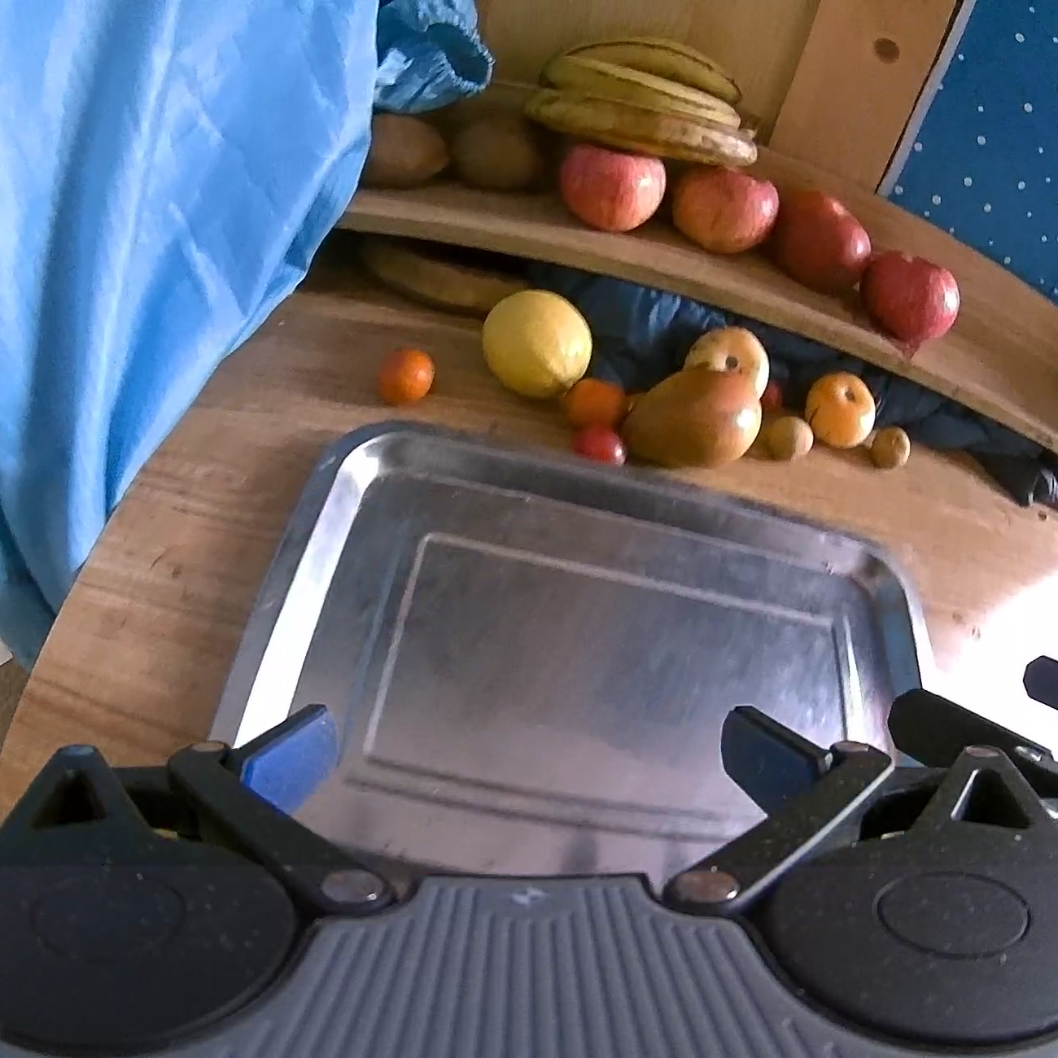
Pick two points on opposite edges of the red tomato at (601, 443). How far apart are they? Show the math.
Real size ≈ 2.4 cm
Opposite edges: (574, 438), (623, 448)
Apparent size = sqrt((623 - 574)^2 + (448 - 438)^2) = 50 px
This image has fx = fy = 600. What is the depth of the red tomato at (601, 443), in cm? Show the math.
Distance = focal length * real size / apparent size = 600 * 2.4 / 50 = 28.8 cm
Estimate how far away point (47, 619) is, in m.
0.281
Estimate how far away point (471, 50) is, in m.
0.259
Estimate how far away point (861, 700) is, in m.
0.247
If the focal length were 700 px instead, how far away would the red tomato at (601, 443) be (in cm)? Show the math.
Distance = focal length * real size / apparent size = 700 * 2.4 / 50 = 33.6 cm
